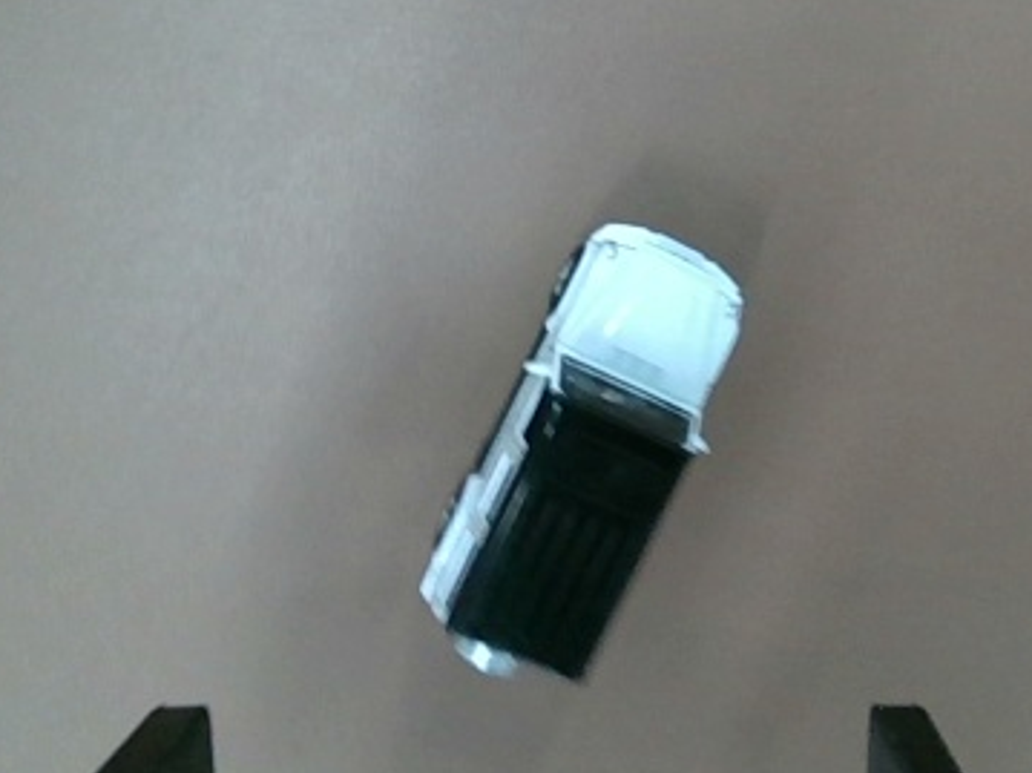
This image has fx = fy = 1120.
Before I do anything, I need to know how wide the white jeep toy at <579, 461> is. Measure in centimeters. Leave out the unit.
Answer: 5.3
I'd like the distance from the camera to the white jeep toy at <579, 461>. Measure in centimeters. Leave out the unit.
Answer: 29.8
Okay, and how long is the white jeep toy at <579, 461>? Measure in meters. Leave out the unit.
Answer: 0.133
